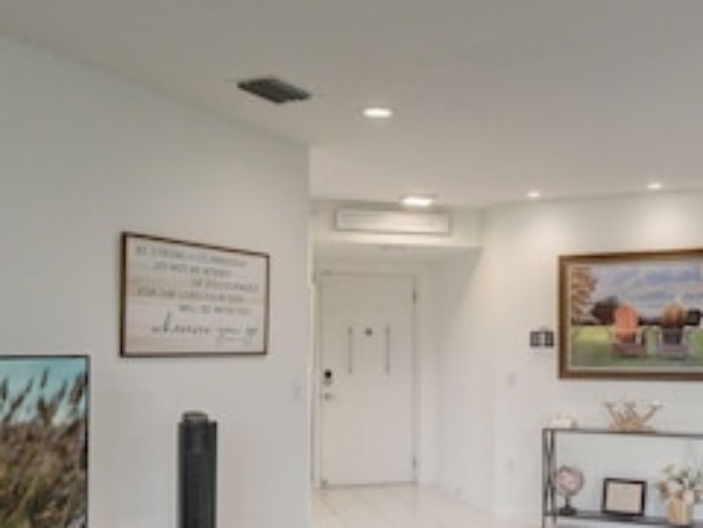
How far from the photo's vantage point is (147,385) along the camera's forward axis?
3.81 m

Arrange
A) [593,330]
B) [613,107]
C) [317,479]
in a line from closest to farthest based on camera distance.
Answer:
1. [613,107]
2. [593,330]
3. [317,479]

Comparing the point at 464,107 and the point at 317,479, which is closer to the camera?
the point at 464,107

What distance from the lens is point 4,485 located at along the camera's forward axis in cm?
291

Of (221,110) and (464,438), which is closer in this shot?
(221,110)

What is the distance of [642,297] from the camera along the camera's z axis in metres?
5.92

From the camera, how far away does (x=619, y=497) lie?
19.2ft

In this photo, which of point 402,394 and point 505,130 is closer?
point 505,130

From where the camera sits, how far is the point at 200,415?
372cm

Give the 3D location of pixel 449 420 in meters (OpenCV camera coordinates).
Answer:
(0.94, 1.46, 7.58)

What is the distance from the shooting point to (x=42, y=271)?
3.43 meters

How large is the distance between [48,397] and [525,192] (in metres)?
3.86

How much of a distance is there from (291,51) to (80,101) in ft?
3.01

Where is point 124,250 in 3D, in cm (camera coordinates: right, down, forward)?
(-93, -4, 373)

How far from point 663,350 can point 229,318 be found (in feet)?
10.7

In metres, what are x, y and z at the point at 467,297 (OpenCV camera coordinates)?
(1.00, 0.30, 6.96)

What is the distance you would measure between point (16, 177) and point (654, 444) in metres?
4.54

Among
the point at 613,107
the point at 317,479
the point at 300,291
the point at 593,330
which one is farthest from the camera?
the point at 317,479

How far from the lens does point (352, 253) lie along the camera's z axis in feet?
24.6

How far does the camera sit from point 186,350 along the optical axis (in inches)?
157

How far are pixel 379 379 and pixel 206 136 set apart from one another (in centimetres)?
428

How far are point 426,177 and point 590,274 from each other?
5.18 feet

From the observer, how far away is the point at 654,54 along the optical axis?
3.12 m
